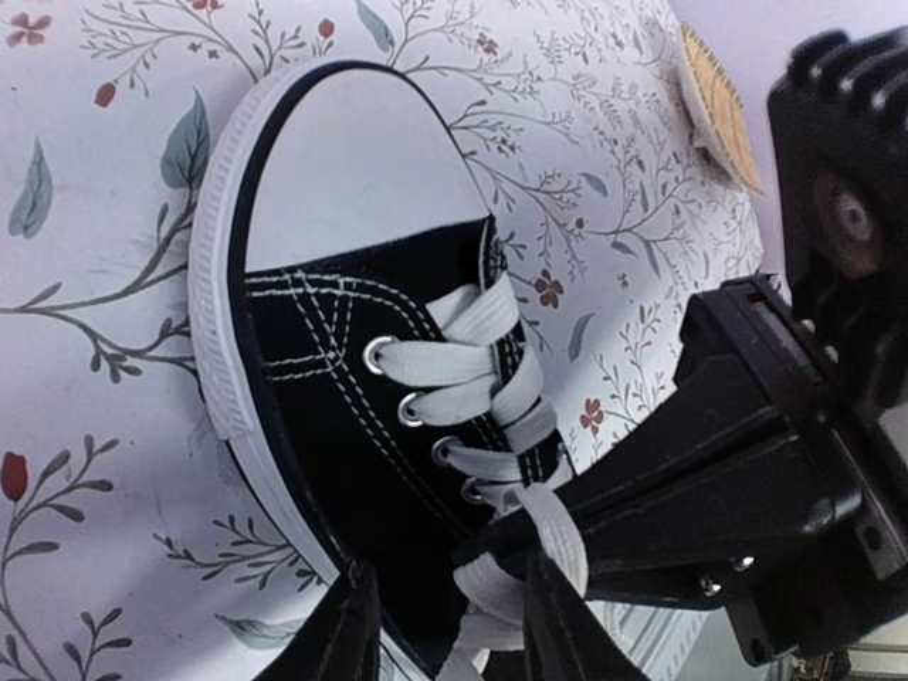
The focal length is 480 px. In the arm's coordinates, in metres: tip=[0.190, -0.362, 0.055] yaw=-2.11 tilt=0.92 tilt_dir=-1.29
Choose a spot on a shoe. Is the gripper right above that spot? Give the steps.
Shoe: at (371, 372)
Going straight down, the gripper lands at: (389, 556)
Gap right in the image ≈ -0.011 m
Gap up in the image ≈ 0.045 m
Image right, in the arm's axes = (cos(yaw), sin(yaw)) = (cos(-2.11), sin(-2.11)) = (-0.513, -0.858)
Image up, in the arm's axes = (-sin(yaw), cos(yaw)) = (0.858, -0.513)
Move = gap right × image right + gap up × image up = -0.011 × (-0.513, -0.858) + 0.045 × (0.858, -0.513) = (0.044, -0.014) m
New position = tip + move = (0.190, -0.362) + (0.044, -0.014) = (0.234, -0.376) m
Length of the move = √(0.044² + (-0.014)²) = 0.046 m
Lined up (within 0.02 m)? 0.046 ≥ 0.02, so no
